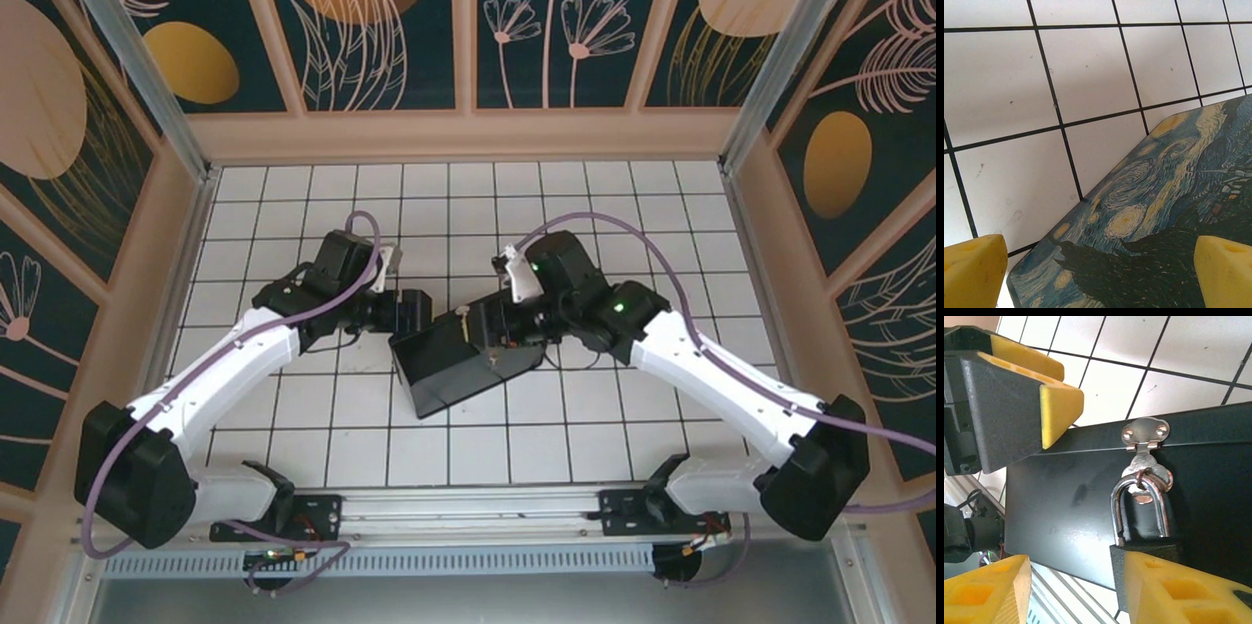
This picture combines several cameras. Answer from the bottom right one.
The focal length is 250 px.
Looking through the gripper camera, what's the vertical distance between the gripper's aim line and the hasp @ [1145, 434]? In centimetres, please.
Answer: up: 3.7
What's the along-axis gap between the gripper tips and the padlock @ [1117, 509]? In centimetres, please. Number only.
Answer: 3.0
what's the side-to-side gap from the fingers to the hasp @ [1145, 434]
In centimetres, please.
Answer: right: 3.1
